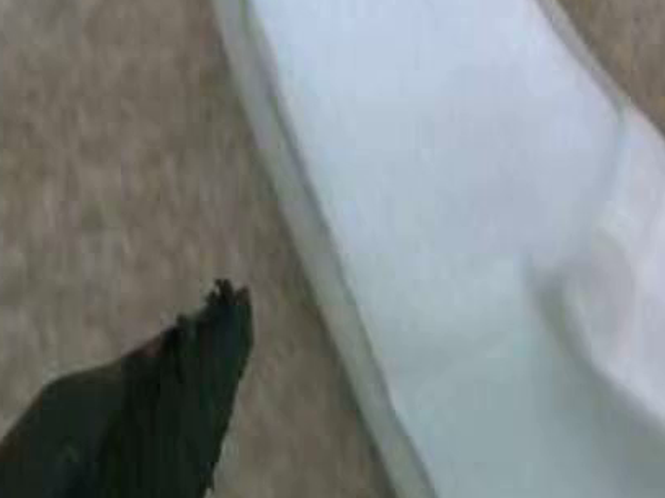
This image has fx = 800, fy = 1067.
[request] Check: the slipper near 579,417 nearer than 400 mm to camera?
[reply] yep
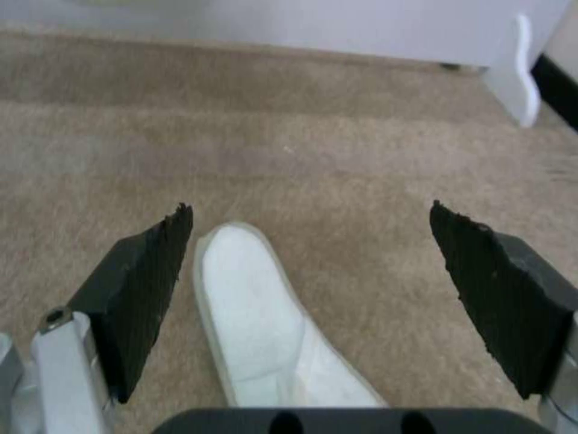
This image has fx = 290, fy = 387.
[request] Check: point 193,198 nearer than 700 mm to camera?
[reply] yep
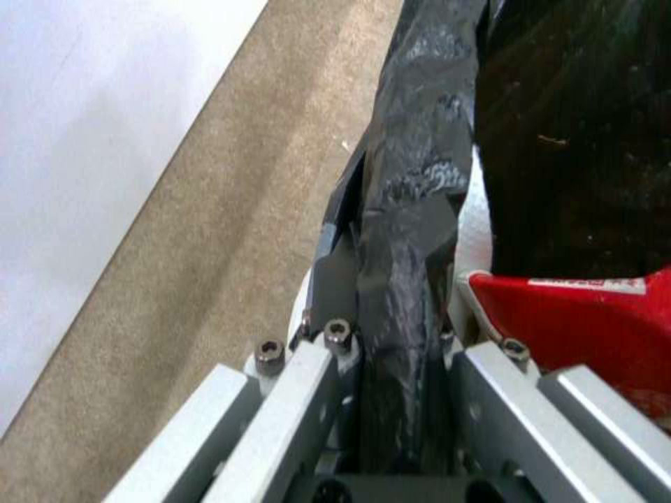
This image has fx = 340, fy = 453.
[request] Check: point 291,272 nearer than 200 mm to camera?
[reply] nope
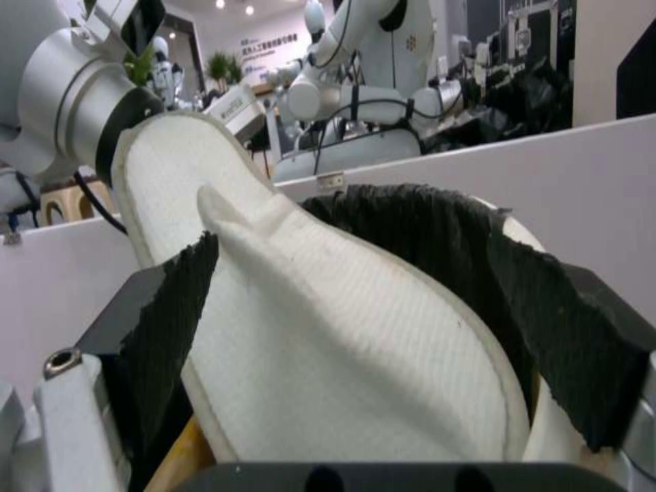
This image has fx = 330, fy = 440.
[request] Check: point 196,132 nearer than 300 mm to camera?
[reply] yep
